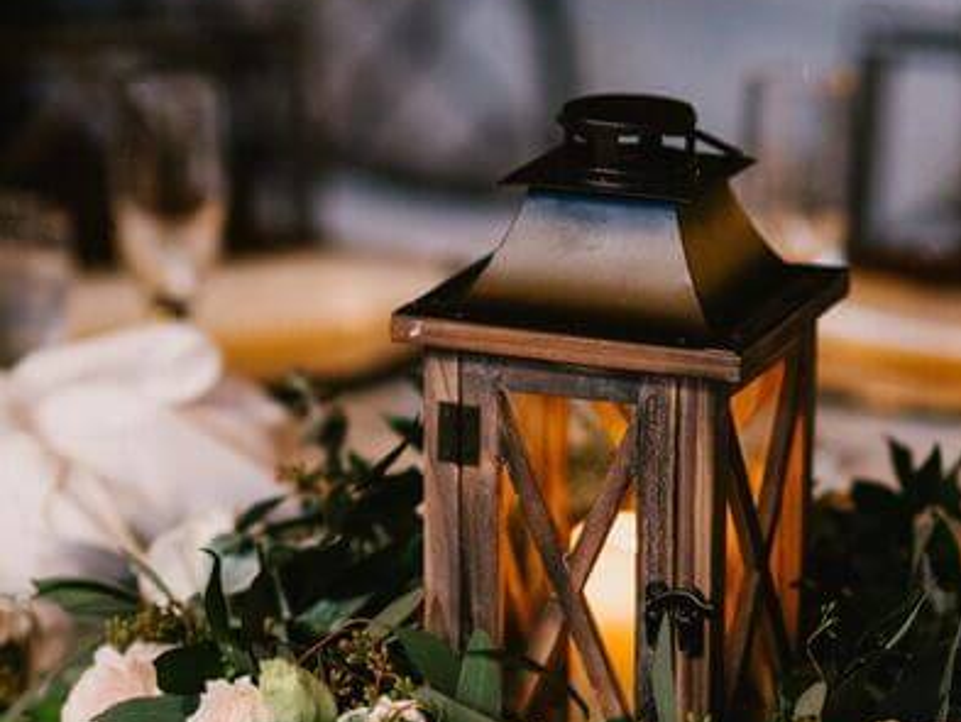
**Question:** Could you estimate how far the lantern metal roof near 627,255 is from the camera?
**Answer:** 160 centimeters

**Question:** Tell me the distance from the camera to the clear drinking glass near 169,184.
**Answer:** 231 centimeters

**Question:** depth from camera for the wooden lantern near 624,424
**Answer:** 160 centimeters

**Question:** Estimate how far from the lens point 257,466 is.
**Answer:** 196 centimeters

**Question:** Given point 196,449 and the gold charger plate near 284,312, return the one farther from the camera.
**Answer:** the gold charger plate near 284,312

